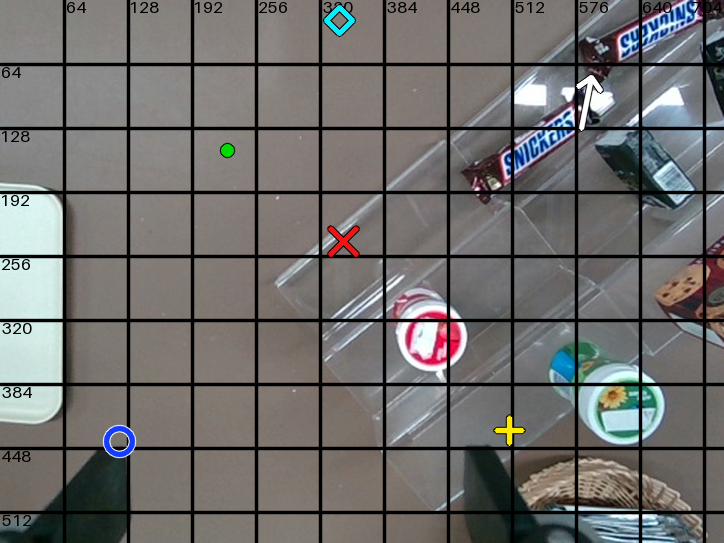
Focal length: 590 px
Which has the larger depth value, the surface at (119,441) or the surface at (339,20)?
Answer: the surface at (119,441)
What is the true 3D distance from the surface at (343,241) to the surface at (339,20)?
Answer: 217 mm
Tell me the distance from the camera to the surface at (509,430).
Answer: 540 mm
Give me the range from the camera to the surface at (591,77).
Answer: 568 mm
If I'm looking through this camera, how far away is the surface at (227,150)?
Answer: 584 mm
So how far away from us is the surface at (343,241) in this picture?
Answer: 598 mm
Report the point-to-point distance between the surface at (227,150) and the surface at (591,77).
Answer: 360 mm
